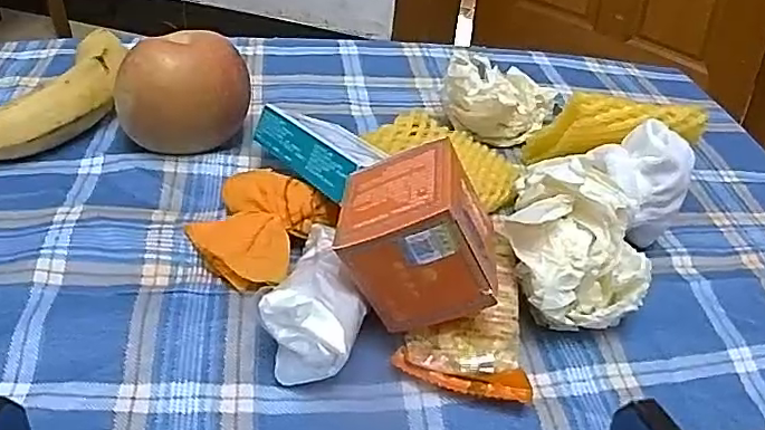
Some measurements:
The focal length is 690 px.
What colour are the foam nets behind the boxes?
The foam nets are yellow.
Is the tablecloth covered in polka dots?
No, it has a plaid pattern.
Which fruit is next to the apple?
A banana is next to the apple, on its left.
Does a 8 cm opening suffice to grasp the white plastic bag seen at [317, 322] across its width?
yes
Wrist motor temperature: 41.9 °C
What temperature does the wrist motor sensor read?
The wrist motor temperature reads 41.9 °C.
